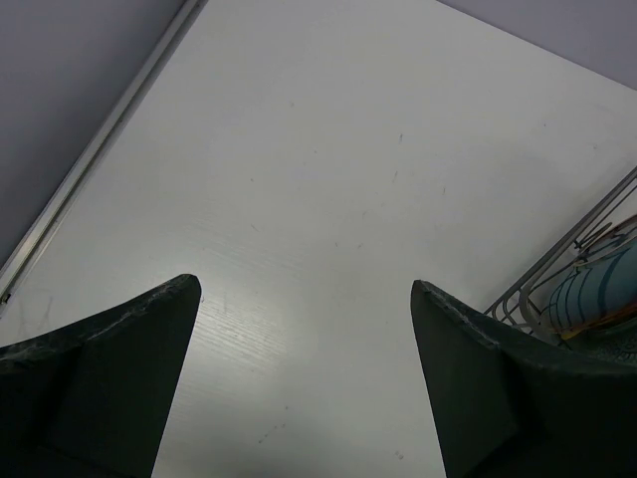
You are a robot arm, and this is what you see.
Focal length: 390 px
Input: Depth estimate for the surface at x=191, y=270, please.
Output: 0.389 meters
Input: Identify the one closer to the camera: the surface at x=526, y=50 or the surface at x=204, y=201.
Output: The surface at x=204, y=201
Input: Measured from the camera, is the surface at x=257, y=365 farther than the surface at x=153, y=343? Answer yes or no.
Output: Yes
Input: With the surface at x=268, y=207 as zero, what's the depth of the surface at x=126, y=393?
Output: -0.329 meters
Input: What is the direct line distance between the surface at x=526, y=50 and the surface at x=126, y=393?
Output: 0.691 meters
